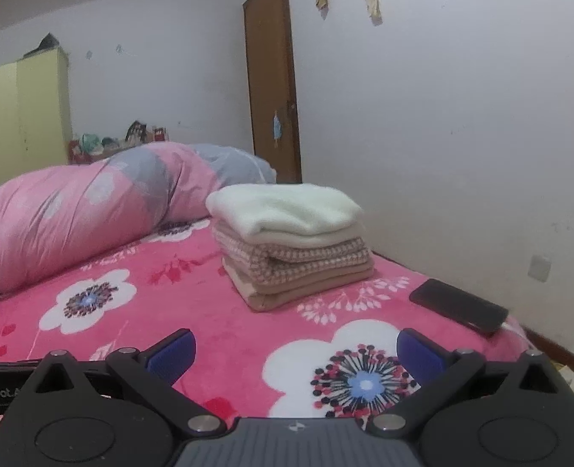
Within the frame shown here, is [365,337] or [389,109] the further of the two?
[389,109]

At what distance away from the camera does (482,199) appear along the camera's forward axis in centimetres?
101.6

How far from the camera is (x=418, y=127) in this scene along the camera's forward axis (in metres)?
1.21

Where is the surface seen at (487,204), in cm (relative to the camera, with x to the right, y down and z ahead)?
(73.2, -12.0, 100.0)

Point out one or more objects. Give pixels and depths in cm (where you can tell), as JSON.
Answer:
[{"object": "yellow wardrobe", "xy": [20, 117]}, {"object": "black phone", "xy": [459, 307], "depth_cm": 42.5}]

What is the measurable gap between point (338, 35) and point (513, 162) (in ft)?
3.74

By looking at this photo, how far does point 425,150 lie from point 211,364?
46.50 inches

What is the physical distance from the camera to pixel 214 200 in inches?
23.25

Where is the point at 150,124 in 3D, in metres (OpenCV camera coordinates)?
(-1.103, -0.898, 2.318)

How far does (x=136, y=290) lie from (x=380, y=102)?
4.227 ft

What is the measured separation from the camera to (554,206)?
0.76 metres

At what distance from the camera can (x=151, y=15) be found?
6.773 ft

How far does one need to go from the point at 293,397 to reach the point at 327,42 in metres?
1.79

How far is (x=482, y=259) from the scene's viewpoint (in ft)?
3.49

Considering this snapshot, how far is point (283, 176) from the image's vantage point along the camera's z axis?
231.1 cm

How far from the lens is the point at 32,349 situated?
1.379 feet

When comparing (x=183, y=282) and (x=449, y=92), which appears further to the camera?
(x=449, y=92)

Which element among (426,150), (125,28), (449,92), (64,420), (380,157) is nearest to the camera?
(64,420)
